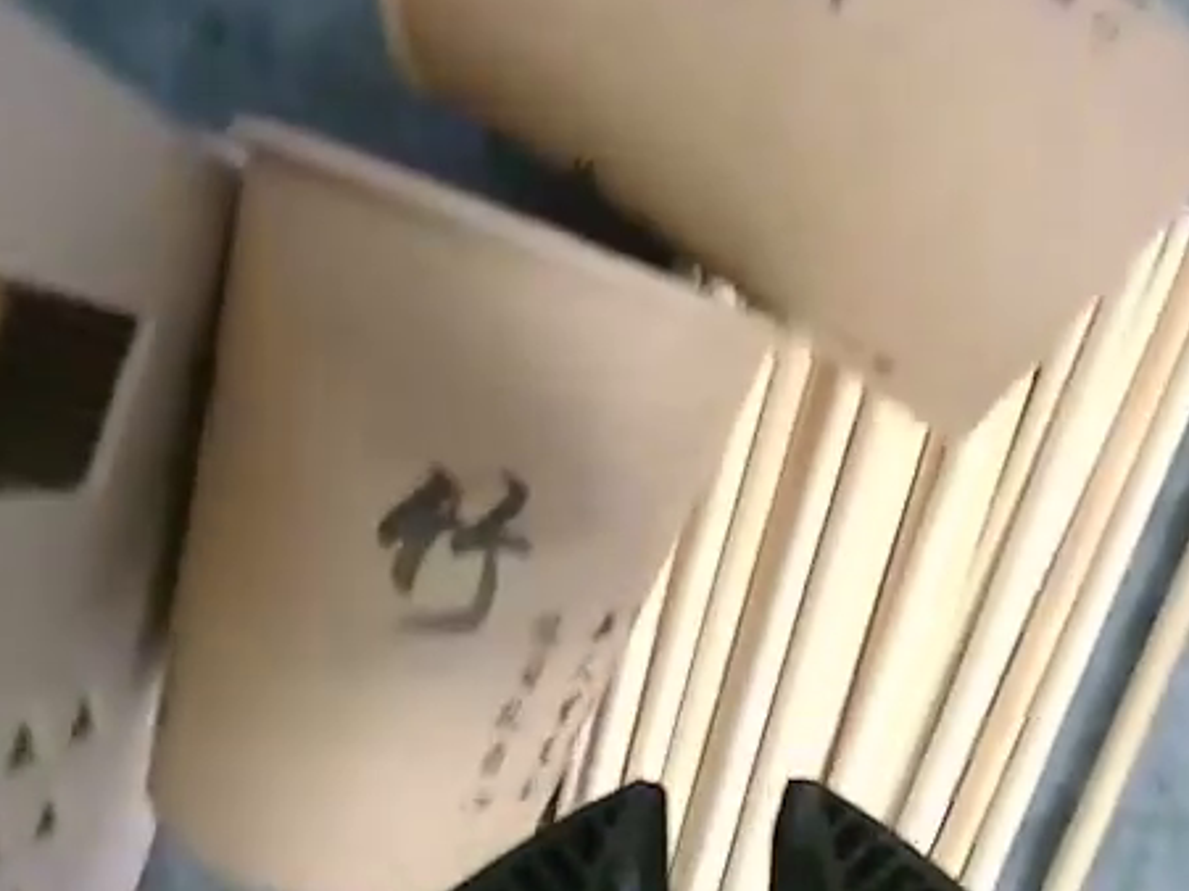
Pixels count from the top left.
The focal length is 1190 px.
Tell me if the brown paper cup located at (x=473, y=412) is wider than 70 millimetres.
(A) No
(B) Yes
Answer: A
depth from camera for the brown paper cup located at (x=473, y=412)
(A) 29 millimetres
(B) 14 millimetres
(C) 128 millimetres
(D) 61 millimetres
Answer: C
